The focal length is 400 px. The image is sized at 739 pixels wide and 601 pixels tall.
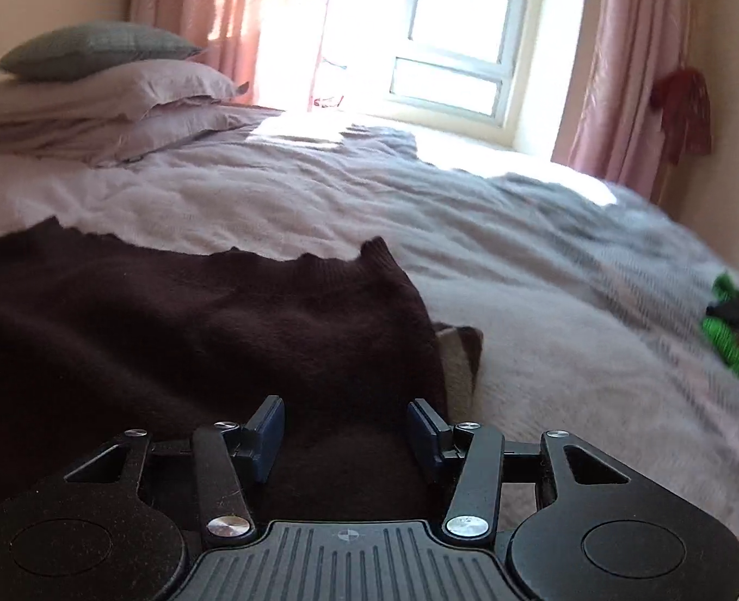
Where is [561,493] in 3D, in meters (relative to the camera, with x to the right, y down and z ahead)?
(0.036, 0.035, 0.062)

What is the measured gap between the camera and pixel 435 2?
1.89 m

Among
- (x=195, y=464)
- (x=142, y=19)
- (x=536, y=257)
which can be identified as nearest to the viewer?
(x=195, y=464)

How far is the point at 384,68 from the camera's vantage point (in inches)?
82.77

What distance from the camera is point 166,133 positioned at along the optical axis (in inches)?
25.60

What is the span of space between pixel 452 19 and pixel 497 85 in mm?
500

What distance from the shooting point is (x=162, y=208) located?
14.50 inches

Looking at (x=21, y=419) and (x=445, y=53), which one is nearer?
(x=21, y=419)

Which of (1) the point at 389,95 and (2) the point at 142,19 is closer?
(2) the point at 142,19

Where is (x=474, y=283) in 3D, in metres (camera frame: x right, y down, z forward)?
(0.074, -0.012, 0.280)

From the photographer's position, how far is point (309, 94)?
1535 millimetres

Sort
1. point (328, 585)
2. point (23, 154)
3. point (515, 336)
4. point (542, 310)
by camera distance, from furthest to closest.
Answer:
point (23, 154)
point (542, 310)
point (515, 336)
point (328, 585)

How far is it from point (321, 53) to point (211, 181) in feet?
4.42

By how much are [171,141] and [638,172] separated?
179.7cm

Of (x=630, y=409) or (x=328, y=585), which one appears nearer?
(x=328, y=585)

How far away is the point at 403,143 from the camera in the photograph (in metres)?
0.86

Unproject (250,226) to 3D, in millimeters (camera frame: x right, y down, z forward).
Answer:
(-109, -68, 356)

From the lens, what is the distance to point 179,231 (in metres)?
0.33

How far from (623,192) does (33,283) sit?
3.720ft

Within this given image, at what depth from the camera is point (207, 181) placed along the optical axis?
443 mm

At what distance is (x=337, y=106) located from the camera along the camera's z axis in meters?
2.15

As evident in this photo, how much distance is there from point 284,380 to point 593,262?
365 millimetres

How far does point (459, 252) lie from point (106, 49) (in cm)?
77.5
